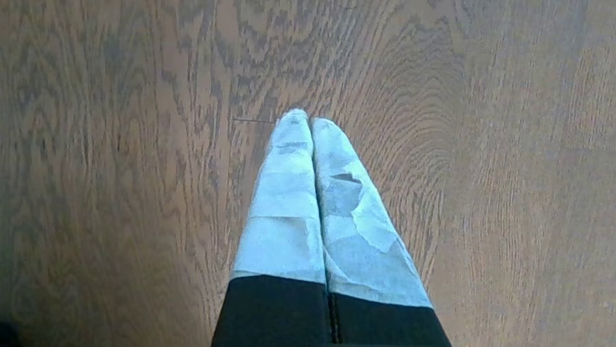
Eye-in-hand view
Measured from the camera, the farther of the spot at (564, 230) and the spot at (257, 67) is the spot at (564, 230).
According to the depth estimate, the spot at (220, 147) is 539 mm from the camera.
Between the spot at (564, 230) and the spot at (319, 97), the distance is 364 mm.
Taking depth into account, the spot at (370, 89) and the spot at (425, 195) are 152 mm apart.
